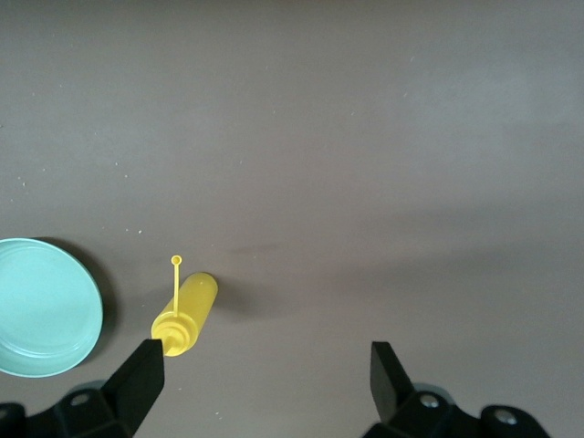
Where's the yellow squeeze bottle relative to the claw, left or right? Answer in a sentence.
For alignment with the yellow squeeze bottle, the direction of travel is left.
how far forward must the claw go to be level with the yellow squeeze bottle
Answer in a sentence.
The remaining forward travel before the fingers are even with the yellow squeeze bottle is 18.1 centimeters.
